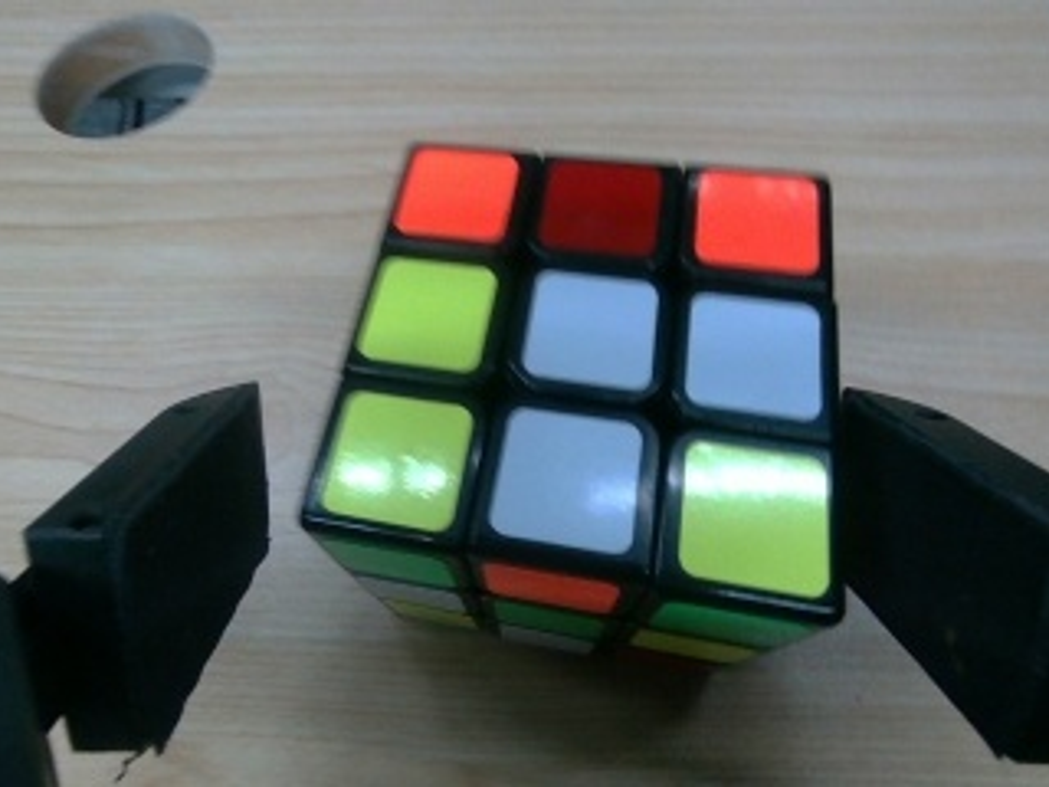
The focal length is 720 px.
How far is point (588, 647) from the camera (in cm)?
11.6
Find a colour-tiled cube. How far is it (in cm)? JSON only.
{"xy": [572, 500], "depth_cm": 8.3}
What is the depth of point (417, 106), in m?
0.18
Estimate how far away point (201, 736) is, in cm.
12.0
